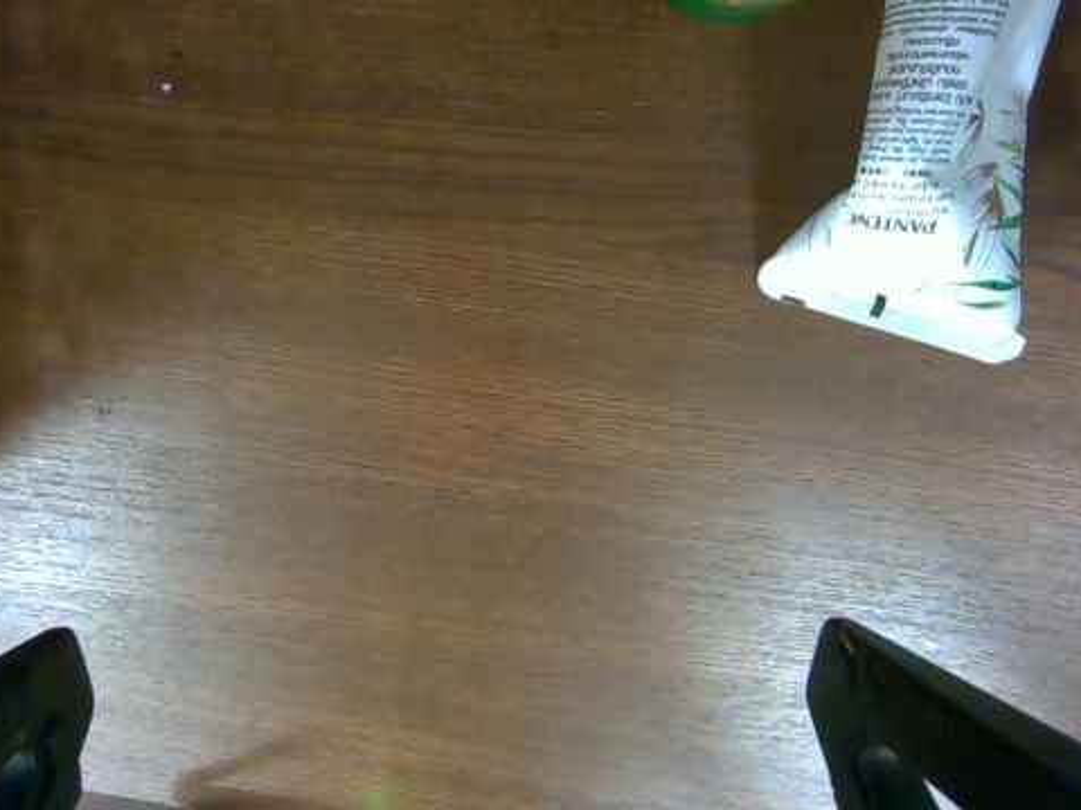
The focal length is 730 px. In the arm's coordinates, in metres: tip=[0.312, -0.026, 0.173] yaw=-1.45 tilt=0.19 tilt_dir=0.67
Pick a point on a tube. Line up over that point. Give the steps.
Tube: pixel (899, 259)
Spot straight below the gripper: (502, 354)
Gap right in the picture ≈ 0.114 m
Gap up in the picture ≈ 0.042 m
Picture right, in the arm's axes = (cos(yaw), sin(yaw)) = (cos(-1.45), sin(-1.45)) = (0.121, -0.993)
Picture up, in the arm's axes = (-sin(yaw), cos(yaw)) = (0.993, 0.121)
Move = gap right · picture right + gap up · picture up = 0.114 · (0.121, -0.993) + 0.042 · (0.993, 0.121) = (0.056, -0.108) m
Target = tip + move = (0.312, -0.026) + (0.056, -0.108) = (0.368, -0.134) m
Distance to move = √(0.056² + (-0.108)²) = 0.122 m
Lined up already (within 0.02 m)? 0.122 ≥ 0.02, so no
